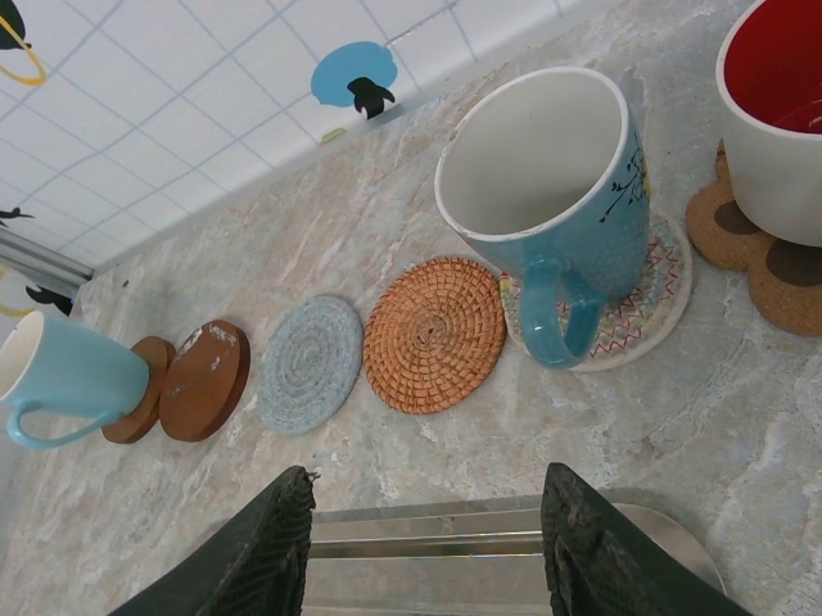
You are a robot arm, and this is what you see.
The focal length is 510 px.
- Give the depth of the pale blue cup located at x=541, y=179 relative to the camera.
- 24.9 centimeters
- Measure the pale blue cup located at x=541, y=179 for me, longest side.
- 11.6 centimeters
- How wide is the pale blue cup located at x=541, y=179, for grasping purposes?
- 6.9 centimeters
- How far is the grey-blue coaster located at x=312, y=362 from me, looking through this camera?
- 37.4 centimeters
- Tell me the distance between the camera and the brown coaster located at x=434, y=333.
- 32.4 centimeters
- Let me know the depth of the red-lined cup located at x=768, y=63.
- 21.0 centimeters
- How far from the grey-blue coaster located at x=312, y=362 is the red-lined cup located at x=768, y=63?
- 31.4 centimeters
